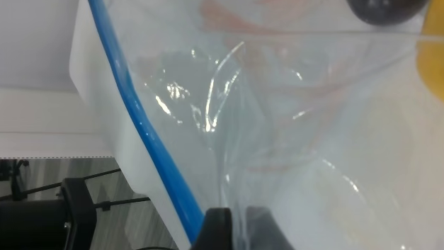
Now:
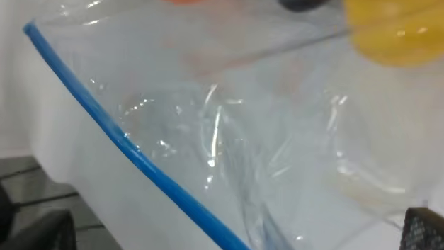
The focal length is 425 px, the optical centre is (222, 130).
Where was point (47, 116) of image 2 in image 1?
[129, 127]
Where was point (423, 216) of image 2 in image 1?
on the gripper
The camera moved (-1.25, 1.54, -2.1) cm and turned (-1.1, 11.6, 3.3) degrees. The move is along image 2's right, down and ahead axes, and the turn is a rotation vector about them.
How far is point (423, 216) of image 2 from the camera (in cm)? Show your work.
Match in image 1: it moves with the camera, so can't triangulate
Depth by eye ≈ 10.9 cm
